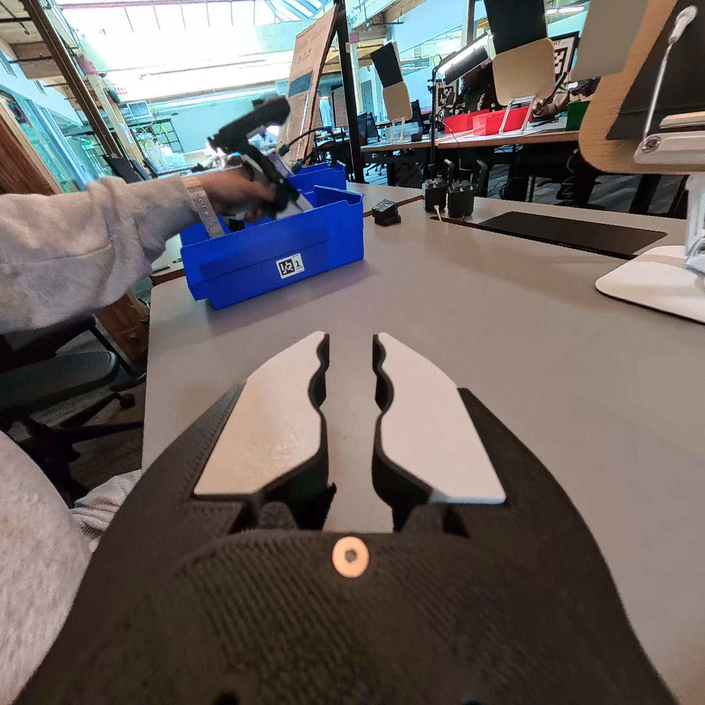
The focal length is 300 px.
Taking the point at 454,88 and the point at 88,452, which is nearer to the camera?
the point at 88,452

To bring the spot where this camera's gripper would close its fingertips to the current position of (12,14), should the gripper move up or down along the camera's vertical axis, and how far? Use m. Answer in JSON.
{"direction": "up", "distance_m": 4.507}

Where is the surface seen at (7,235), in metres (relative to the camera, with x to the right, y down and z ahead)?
(-0.354, -0.119, 0.303)

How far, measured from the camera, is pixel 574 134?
4.435 feet

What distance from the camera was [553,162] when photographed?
150.5 cm

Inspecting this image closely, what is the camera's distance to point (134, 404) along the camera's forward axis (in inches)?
56.22

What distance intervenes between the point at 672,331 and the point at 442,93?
2.990 m

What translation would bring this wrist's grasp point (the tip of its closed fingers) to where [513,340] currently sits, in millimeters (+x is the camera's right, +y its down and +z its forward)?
(159, -4, 147)

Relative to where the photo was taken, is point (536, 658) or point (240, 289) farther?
point (240, 289)

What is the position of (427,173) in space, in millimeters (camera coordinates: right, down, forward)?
(597, -1428, 2364)

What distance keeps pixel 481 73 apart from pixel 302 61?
2216 millimetres

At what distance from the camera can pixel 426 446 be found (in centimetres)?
7.6

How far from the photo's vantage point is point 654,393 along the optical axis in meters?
0.220

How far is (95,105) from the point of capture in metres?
4.168

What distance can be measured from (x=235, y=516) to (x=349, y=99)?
176.8 centimetres

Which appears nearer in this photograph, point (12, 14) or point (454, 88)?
point (454, 88)

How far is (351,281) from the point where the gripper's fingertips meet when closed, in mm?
334

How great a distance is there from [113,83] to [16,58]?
48.79 inches

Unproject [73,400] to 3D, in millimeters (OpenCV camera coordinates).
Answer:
(-1471, 254, 1558)

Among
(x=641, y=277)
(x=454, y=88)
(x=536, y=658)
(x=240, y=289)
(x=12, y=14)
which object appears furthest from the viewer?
(x=12, y=14)

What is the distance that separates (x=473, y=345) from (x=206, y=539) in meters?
0.286

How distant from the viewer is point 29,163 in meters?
1.201

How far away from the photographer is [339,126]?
133.80 inches

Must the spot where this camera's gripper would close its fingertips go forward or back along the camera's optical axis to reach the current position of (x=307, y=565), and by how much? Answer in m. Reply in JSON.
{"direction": "back", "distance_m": 0.096}

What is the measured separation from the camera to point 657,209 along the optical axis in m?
2.055

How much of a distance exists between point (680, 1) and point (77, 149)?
23.984ft

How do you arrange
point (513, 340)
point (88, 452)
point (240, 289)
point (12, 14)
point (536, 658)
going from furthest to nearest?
point (12, 14) → point (88, 452) → point (240, 289) → point (513, 340) → point (536, 658)
